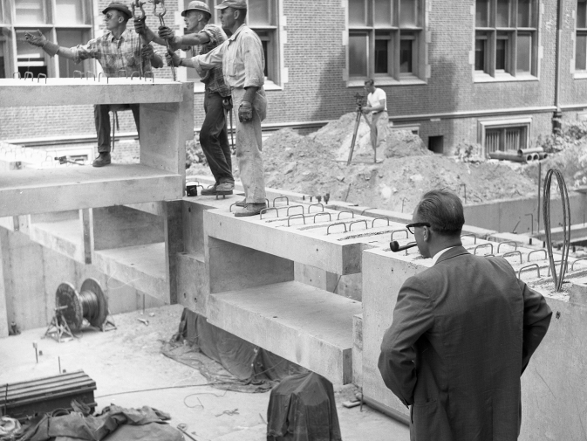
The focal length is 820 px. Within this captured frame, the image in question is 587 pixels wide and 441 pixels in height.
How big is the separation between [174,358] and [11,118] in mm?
6912

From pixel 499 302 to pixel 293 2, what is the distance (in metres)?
19.5

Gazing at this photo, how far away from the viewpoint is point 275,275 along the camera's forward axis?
8.88 meters

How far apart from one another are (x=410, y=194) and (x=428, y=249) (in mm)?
12341

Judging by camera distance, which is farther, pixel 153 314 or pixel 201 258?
pixel 153 314

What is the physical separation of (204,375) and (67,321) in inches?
141

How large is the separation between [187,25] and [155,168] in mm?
1676

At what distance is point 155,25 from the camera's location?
2006 cm

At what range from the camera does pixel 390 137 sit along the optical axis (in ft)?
61.1

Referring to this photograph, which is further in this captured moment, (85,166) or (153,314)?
(153,314)

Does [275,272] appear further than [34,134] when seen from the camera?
No

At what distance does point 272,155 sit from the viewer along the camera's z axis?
18.3 meters

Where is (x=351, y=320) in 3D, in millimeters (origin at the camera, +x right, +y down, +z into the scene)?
(520, 905, 7430)

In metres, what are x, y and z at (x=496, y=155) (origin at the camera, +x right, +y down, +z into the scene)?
(5.75, -1.83, 23.27)

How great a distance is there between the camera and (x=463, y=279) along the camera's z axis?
3.49 metres

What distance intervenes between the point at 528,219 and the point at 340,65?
337 inches

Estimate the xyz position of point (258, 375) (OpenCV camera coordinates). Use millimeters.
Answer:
(-578, 2558, 13653)

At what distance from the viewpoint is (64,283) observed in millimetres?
16114

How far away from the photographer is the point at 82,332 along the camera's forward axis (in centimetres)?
1621

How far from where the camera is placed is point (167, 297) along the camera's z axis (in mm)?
9426

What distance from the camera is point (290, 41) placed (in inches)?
869

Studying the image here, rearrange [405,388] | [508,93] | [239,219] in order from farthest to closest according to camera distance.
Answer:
[508,93]
[239,219]
[405,388]

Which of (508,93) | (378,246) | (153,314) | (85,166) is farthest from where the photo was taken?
(508,93)
